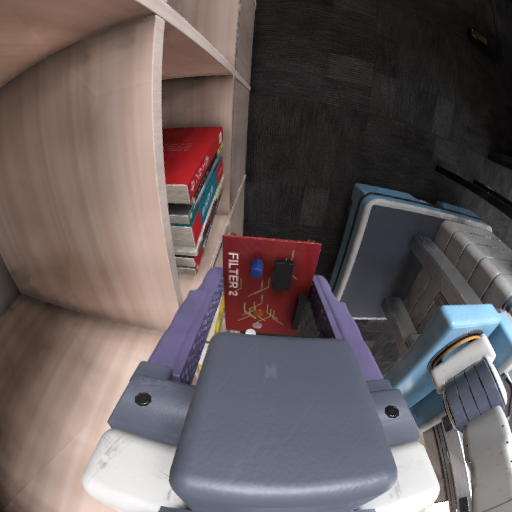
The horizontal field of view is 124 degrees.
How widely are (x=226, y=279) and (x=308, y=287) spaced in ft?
0.18

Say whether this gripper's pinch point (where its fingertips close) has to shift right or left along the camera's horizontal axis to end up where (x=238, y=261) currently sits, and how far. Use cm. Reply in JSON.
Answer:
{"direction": "left", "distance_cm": 1.9}

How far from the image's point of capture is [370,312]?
943mm

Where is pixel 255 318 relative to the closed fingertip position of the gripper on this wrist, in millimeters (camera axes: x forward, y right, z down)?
(12, -8, 30)

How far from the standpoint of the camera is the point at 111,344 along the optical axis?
245 mm

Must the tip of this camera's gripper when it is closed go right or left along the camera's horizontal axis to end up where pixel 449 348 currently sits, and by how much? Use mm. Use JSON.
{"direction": "right", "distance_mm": 329}

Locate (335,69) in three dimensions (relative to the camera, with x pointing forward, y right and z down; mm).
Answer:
(612, 277, -649)

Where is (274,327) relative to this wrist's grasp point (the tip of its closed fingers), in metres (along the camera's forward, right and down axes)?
(0.018, 0.007, 0.039)

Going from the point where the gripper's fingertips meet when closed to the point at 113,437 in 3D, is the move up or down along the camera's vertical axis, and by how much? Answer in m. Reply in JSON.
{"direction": "down", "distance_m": 0.023}

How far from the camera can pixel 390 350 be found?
4.884 feet

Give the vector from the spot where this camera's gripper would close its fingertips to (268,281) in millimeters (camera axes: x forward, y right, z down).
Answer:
(-10, 0, -1)

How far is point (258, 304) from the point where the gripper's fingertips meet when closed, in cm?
1.8

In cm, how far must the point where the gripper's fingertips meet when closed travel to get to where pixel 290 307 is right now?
2.6

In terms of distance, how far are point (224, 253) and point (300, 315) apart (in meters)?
0.07

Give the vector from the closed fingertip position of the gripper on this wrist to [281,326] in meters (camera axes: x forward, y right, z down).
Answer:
(0.016, 0.013, 0.038)

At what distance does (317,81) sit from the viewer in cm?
64.7

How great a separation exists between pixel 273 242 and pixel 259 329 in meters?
0.08

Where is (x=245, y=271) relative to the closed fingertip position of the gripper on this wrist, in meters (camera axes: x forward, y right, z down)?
(-0.014, -0.015, -0.008)

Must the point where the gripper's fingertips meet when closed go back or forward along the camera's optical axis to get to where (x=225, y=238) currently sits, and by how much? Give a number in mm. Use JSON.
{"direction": "back", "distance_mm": 27}

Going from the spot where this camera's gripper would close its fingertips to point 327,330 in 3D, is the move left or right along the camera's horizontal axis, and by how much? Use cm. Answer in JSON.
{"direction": "right", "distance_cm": 2.7}
